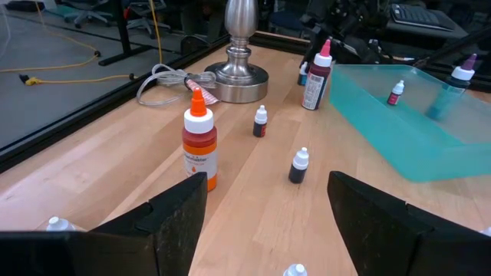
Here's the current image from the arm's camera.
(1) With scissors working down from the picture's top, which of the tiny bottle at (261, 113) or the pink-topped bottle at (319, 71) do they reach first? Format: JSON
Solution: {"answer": "the pink-topped bottle"}
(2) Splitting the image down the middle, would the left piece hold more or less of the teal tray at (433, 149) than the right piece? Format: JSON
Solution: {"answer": "less"}
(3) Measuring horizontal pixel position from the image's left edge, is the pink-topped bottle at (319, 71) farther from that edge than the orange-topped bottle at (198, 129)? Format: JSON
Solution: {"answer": "yes"}
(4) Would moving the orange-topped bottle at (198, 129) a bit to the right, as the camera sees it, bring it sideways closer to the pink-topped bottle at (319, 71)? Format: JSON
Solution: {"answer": "yes"}
